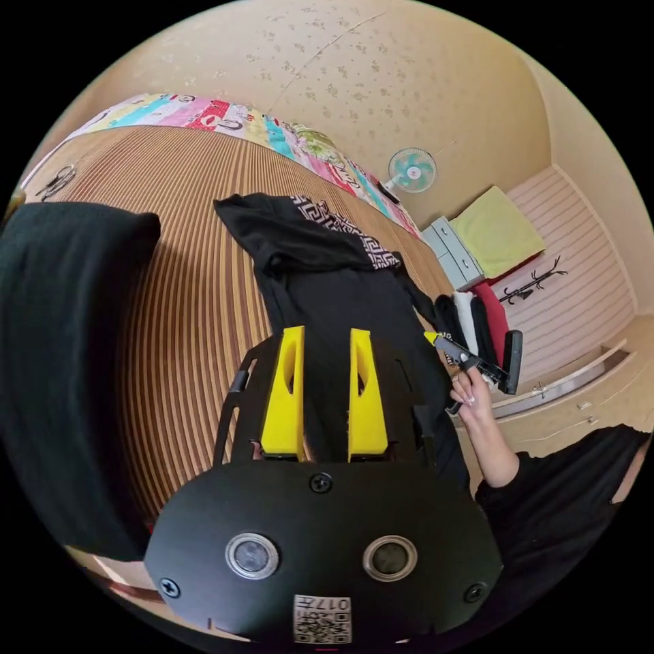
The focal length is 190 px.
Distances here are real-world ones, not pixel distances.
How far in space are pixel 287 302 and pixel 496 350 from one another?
0.776m

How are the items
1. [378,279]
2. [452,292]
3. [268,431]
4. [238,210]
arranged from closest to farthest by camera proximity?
[268,431] → [238,210] → [378,279] → [452,292]

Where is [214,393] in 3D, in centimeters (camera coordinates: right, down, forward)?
(-10.5, 5.6, 15.5)

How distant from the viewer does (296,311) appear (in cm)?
24.6

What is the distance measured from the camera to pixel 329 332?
10.68 inches

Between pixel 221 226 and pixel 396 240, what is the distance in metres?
0.726

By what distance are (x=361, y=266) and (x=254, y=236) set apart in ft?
0.779

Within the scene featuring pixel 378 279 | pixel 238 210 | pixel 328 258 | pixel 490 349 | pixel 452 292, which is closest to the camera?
pixel 238 210

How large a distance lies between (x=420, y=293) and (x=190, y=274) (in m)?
0.590

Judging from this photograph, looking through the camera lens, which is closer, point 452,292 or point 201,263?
point 201,263

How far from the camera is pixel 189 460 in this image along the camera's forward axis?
0.115 m

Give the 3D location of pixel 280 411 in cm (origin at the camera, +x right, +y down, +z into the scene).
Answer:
(-1.9, 3.2, 7.3)

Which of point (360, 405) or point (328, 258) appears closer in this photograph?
point (360, 405)

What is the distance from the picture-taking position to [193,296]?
0.574 feet

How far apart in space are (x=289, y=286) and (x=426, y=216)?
7.734 feet

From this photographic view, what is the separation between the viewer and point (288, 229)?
0.286 meters

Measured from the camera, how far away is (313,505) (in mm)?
40

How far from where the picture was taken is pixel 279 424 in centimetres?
6.8

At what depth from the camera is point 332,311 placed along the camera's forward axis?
29.3 cm

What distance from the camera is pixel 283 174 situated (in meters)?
0.416

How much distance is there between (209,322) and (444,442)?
0.596 meters

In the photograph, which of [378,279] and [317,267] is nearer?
[317,267]

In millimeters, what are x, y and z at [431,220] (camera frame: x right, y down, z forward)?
(1242, -1352, 1898)
